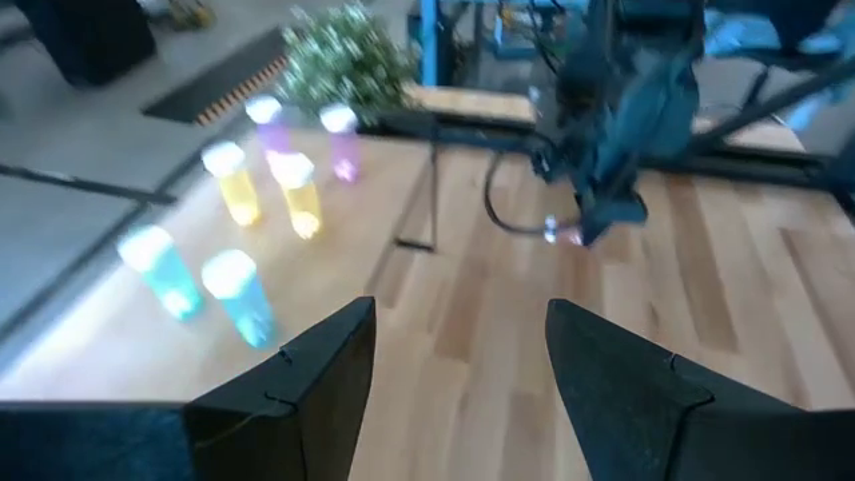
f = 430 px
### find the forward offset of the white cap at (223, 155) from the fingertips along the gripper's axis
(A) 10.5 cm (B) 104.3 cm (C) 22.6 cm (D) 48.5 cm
(C) 22.6 cm

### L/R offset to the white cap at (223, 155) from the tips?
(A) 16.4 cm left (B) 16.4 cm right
(A) 16.4 cm left

